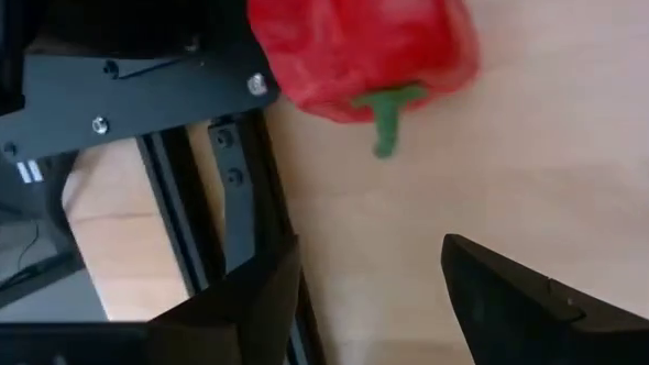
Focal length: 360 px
The distance between the lens and point 198,243 is 19 cm.
The distance between the lens and point 140,186 is 20 cm.
The distance between the lens and point 569,280 is 15 cm.
The distance between the lens and point 216,252 is 19 cm.
The distance between the lens and point 594,286 is 15 cm.
The distance between the lens and point 312,195 is 18 cm.
From the lens, point 633,223 is about 14 cm away.
